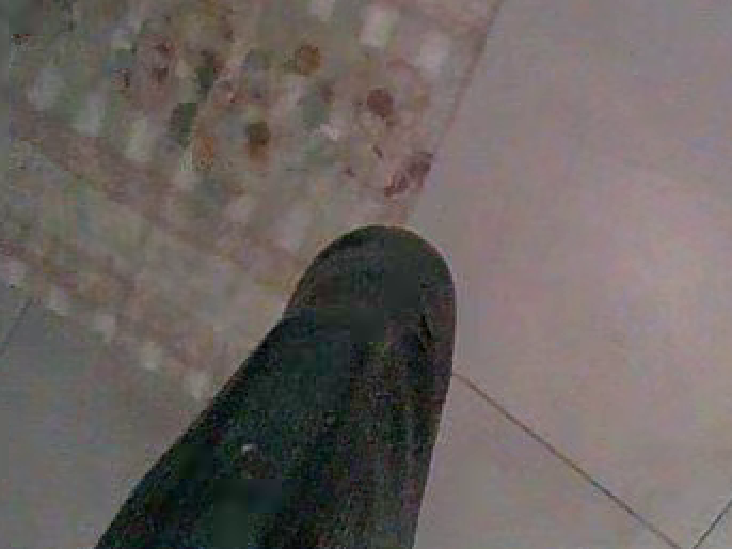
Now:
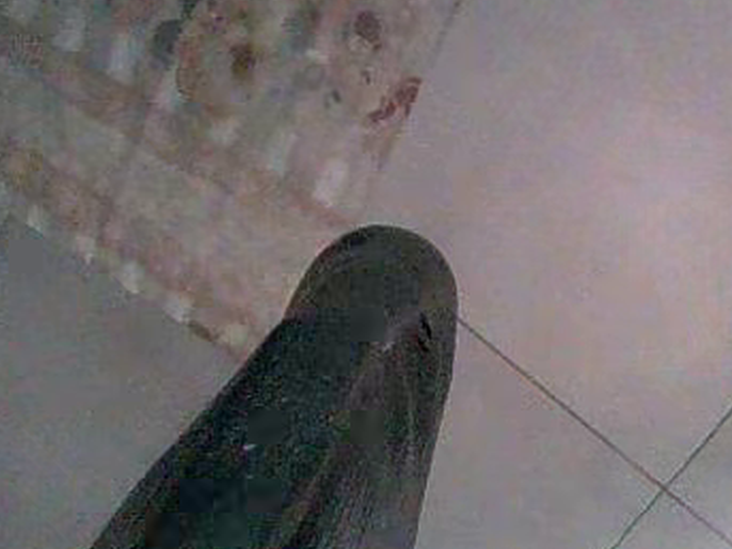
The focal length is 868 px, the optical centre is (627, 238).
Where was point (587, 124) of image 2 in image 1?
[600, 193]
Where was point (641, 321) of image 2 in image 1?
[659, 388]
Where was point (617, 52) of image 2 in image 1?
[627, 121]
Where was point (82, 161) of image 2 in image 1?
[101, 242]
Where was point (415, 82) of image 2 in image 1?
[426, 156]
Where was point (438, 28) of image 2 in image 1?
[450, 103]
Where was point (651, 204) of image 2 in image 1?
[666, 270]
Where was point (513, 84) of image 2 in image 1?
[525, 155]
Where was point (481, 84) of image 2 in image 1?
[493, 156]
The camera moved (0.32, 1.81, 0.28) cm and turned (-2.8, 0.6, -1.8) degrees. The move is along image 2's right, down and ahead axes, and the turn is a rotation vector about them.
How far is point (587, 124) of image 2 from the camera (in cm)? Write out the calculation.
In image 1: (600, 193)
Lens distortion: small
Corrected for the turn = (600, 193) rotated by (2.8, -0.6, 1.8) degrees = (593, 149)
Shift in y = 149 - 124 = 25 px
Pixels from centre = 149 - 238 = -89 px
Depth = (focal length * move down - pixels from centre * move ahead) / shift = (868 * 1.81 - (-89) * 0.28) / 25 = (1571.08 - (-24.92)) / 25 = 1596 / 25 = 63.8 cm
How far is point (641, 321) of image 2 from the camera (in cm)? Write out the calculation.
In image 1: (659, 388)
Lens distortion: small
Corrected for the turn = (659, 388) rotated by (2.8, -0.6, 1.8) degrees = (646, 345)
Shift in y = 345 - 321 = 24 px
Pixels from centre = 345 - 238 = 107 px
Depth = (focal length * move down - pixels from centre * move ahead) / shift = (868 * 1.81 - 107 * 0.28) / 24 = (1571.08 - 29.96) / 24 = 1541.12 / 24 = 64.2 cm
